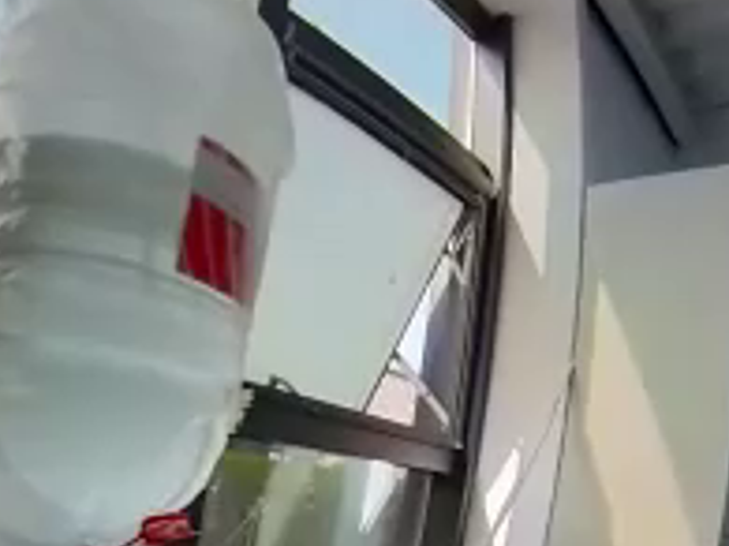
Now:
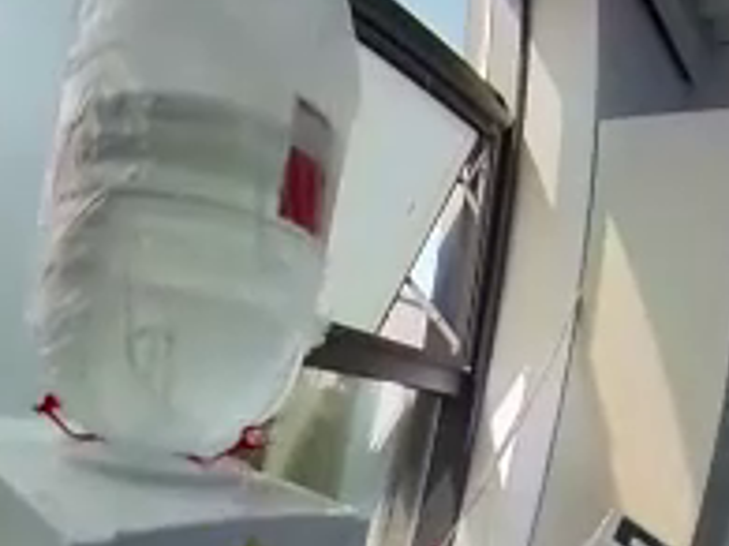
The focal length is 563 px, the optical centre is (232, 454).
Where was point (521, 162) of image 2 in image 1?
[508, 232]
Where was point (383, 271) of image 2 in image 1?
[368, 345]
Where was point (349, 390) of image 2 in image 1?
[337, 469]
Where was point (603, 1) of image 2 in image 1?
[587, 68]
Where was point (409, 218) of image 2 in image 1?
[391, 291]
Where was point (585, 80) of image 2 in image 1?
[570, 148]
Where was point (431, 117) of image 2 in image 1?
[413, 188]
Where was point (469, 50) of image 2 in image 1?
[452, 122]
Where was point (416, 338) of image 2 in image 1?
[405, 414]
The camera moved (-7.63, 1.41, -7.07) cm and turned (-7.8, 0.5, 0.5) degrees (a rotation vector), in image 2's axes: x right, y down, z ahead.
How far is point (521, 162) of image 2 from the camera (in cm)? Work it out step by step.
In image 1: (508, 232)
Lens distortion: too large to triangulate
Depth by eye ≈ 150.0 cm
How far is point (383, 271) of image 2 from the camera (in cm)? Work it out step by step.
In image 1: (368, 345)
Lens distortion: too large to triangulate
Depth by eye ≈ 140.3 cm
